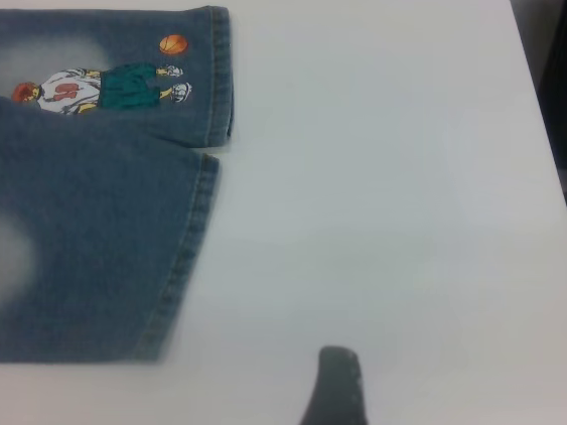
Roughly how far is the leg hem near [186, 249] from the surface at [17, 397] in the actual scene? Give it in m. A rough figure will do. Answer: 0.16 m
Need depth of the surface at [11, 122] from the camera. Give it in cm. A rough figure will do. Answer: 57 cm
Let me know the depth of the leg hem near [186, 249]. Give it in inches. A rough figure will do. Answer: 19 in
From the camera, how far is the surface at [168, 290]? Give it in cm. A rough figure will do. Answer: 46 cm
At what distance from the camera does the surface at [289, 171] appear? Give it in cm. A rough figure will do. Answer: 52 cm
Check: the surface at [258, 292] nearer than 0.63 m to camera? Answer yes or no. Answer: yes
